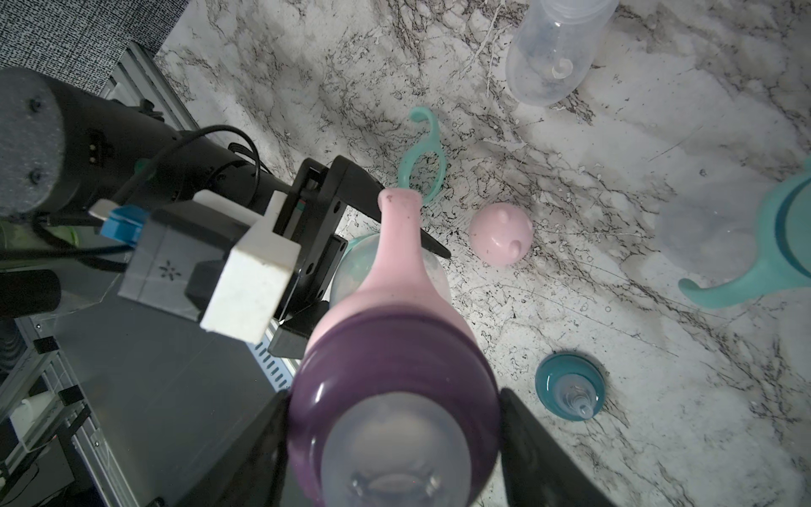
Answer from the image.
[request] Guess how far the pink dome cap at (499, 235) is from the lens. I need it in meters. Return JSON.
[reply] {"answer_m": 0.287}
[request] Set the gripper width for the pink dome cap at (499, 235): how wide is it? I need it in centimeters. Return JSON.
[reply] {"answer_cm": 6.3}
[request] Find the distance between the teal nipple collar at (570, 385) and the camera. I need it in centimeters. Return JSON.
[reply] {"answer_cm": 29.5}
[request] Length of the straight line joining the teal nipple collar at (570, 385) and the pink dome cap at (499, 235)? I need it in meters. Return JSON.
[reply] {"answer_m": 0.166}
